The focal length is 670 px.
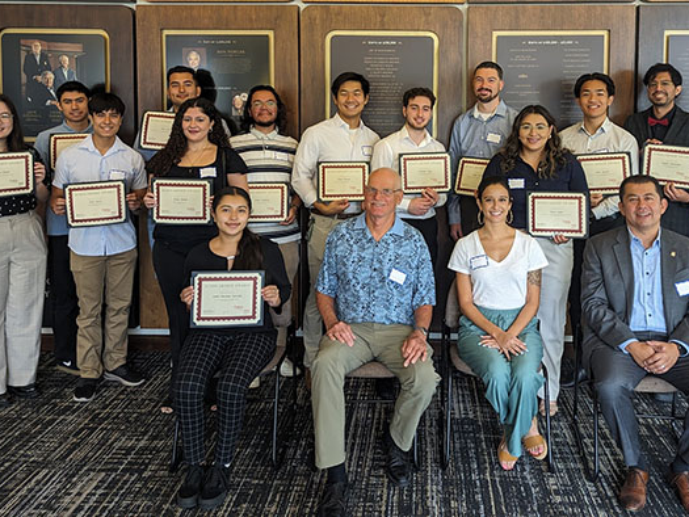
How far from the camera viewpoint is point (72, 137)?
15.2ft

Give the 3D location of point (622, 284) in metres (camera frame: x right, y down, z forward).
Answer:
(1.41, 0.13, 3.33)

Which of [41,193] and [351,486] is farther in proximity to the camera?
[41,193]

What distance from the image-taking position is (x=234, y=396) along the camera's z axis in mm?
3131

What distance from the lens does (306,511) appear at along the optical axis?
117 inches

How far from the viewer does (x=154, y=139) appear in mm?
4601

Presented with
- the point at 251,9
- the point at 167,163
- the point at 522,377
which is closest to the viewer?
the point at 522,377

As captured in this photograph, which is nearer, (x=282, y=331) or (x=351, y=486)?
(x=351, y=486)

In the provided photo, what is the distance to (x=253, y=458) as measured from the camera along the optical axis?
351cm

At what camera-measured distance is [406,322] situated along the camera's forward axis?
3.43 metres

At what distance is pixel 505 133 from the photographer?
446 centimetres

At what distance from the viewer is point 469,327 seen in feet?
11.4

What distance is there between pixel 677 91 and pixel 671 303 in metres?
1.86

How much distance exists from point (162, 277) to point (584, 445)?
256 centimetres

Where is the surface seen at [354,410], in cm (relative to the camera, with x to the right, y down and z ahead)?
(7, 95, 417)

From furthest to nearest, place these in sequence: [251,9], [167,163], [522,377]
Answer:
1. [251,9]
2. [167,163]
3. [522,377]

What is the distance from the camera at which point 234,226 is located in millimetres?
3426

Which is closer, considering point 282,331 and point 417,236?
point 417,236

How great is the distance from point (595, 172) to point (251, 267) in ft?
7.15

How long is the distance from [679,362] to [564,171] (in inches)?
49.3

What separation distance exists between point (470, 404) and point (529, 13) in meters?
2.84

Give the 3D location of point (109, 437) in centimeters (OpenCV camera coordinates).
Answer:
(-131, 100, 381)

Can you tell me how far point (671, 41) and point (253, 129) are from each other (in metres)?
3.05
